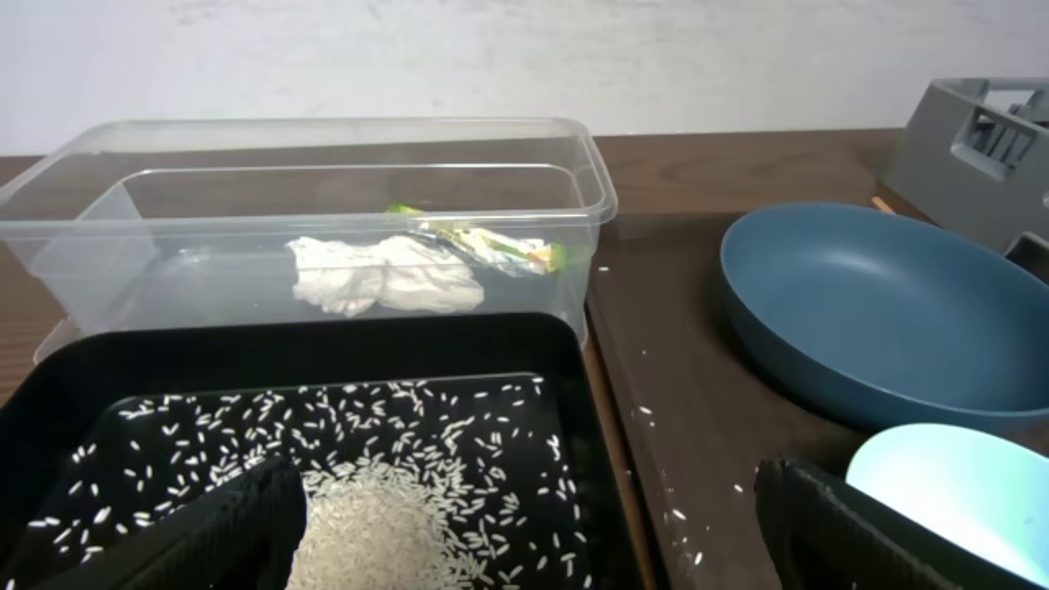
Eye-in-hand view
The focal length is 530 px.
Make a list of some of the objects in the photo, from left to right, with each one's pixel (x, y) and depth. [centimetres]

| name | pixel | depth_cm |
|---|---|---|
| black tray | [59, 408] | 26.1 |
| clear plastic container | [145, 225] | 24.5 |
| white cloth | [400, 272] | 28.5 |
| green plastic wrapper | [510, 256] | 28.1 |
| gray plastic crate | [977, 169] | 44.7 |
| light blue bowl | [984, 494] | 23.3 |

